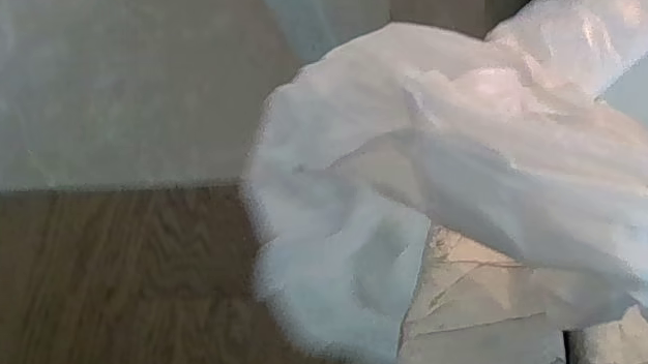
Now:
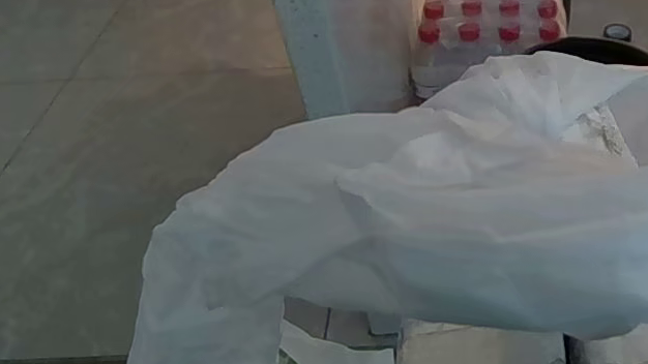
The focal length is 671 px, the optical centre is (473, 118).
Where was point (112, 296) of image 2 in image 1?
[60, 119]
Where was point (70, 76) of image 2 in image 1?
out of view
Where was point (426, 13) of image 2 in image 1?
out of view
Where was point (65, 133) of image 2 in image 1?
out of view
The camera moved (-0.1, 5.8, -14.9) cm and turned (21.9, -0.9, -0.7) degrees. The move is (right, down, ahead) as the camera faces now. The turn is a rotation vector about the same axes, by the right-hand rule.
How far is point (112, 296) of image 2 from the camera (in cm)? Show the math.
Match in image 1: (60, 119)
Lens distortion: small
Corrected for the turn = (60, 119) rotated by (-21.9, 0.9, 0.7) degrees = (42, 382)
Shift in y = 382 - 296 = 86 px
Pixels from centre = 382 - 118 = 264 px
Depth = (focal length · move down - pixels from centre · move ahead) / shift = (671 · 5.8 - 264 · (-14.9)) / 86 = (3891.8 - (-3933.6)) / 86 = 7825.4 / 86 = 91.0 cm
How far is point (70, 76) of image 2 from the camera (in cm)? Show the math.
Match in image 1: out of view, so can't triangulate
Depth ≈ 132.9 cm
